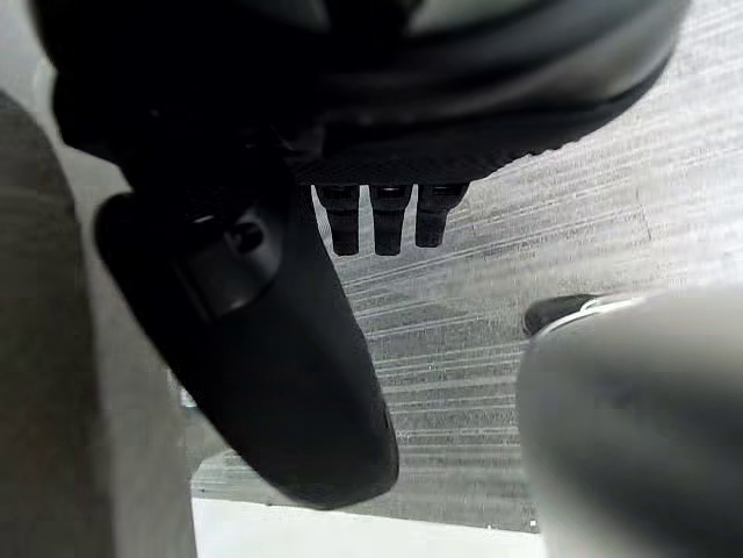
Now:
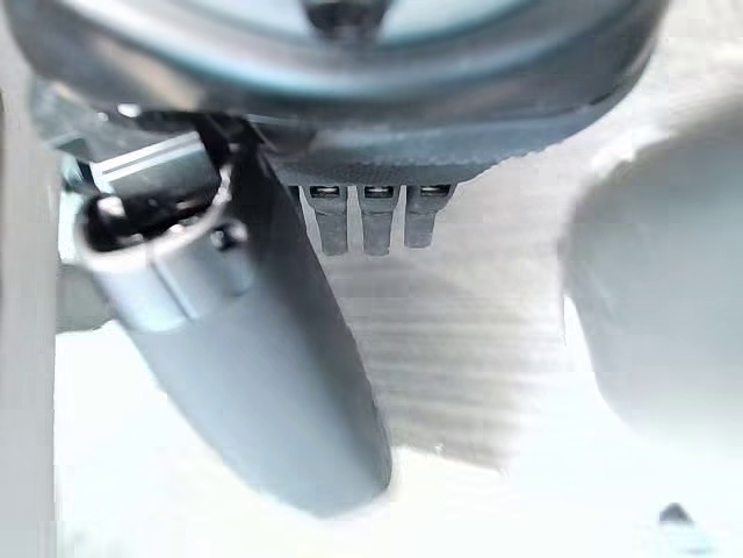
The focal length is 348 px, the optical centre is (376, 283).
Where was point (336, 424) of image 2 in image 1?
moved
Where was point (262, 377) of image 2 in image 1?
moved
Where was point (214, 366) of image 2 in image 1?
moved
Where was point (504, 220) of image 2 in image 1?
[534, 253]
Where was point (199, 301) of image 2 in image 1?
moved
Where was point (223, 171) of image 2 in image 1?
moved
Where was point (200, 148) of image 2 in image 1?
moved
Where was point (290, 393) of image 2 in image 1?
moved
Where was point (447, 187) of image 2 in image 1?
on the gripper
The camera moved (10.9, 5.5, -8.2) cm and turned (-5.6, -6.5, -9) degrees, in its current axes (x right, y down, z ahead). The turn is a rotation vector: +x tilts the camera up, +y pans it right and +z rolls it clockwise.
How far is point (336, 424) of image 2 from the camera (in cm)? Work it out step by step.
Match in image 1: it moved, so can't triangulate
Depth by eye ≈ 7.5 cm
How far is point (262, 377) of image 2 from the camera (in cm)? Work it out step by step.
Match in image 1: it moved, so can't triangulate
Depth by eye ≈ 6.2 cm
